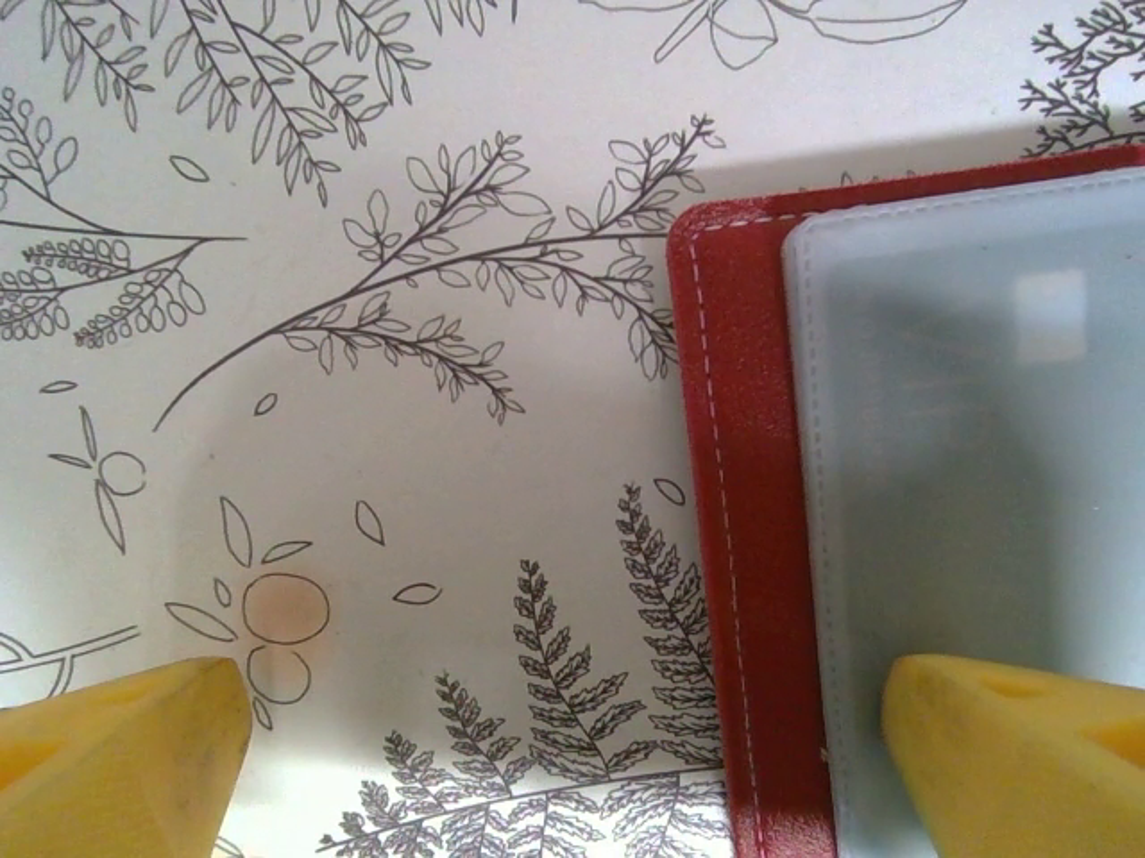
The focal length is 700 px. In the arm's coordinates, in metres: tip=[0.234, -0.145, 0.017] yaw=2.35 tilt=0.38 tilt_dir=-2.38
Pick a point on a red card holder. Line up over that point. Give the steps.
Red card holder: at (725, 263)
Going straight down, the gripper lands at: (591, 665)
Offset right in the image ≈ 0.017 m
Offset up in the image ≈ 0.055 m
Image right, in the arm's axes = (cos(yaw), sin(yaw)) = (cos(2.35), sin(2.35)) = (-0.703, 0.711)
Image up, in the arm's axes = (-sin(yaw), cos(yaw)) = (-0.711, -0.703)
Move = offset right × image right + offset up × image up = 0.017 × (-0.703, 0.711) + 0.055 × (-0.711, -0.703) = (-0.051, -0.027) m
Target = tip + move = (0.234, -0.145) + (-0.051, -0.027) = (0.183, -0.172) m
Distance to move = √((-0.051)² + (-0.027)²) = 0.058 m
Already lined up (within 0.02 m)? 0.058 ≥ 0.02, so no
